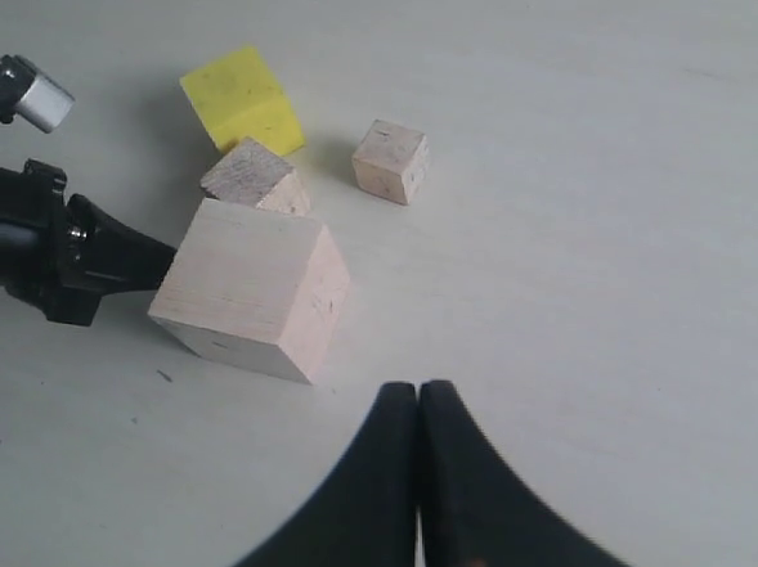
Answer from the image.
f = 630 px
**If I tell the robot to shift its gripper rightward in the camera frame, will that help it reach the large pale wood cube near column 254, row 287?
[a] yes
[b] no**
[b]

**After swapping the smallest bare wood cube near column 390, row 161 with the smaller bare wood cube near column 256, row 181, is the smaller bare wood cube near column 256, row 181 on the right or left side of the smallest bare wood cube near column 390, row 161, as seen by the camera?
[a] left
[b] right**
[b]

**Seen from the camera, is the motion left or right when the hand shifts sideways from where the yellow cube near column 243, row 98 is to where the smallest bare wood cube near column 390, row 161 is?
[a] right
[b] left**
[a]

